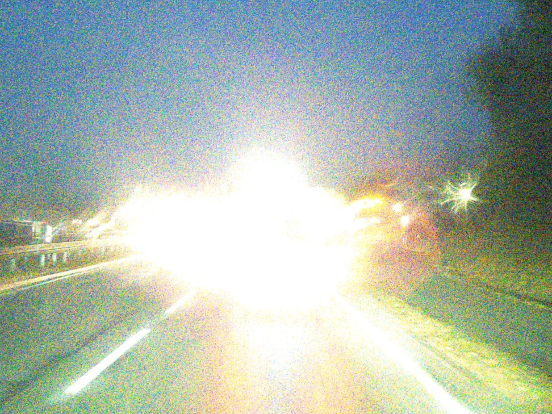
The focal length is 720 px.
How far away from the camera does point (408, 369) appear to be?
806 cm

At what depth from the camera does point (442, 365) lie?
8.06m

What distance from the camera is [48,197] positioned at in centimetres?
2208

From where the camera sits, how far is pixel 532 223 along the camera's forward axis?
2775cm

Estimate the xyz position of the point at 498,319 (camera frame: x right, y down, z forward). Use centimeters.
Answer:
(349, 169, 1126)

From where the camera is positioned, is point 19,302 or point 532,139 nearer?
point 19,302

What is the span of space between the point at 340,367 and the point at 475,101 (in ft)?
80.1

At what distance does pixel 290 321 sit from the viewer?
1168 centimetres

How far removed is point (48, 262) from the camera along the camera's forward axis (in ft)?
72.1

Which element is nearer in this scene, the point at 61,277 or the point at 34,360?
the point at 34,360

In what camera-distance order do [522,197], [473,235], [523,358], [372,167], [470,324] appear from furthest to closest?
[372,167]
[473,235]
[522,197]
[470,324]
[523,358]

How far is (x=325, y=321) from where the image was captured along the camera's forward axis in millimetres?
11673

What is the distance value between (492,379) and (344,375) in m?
1.54

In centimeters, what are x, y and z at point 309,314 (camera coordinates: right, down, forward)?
(55, 169, 1182)

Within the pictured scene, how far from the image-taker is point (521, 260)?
23.8 metres

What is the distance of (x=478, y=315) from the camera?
11726mm

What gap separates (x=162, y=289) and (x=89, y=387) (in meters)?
10.2

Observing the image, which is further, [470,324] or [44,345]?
[470,324]

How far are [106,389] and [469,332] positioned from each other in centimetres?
532

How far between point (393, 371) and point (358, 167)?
234 ft

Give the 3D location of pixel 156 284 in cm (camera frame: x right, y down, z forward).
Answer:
(-310, 192, 1868)

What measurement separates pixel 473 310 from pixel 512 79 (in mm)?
17001

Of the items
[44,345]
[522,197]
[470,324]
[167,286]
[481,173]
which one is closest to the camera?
[44,345]
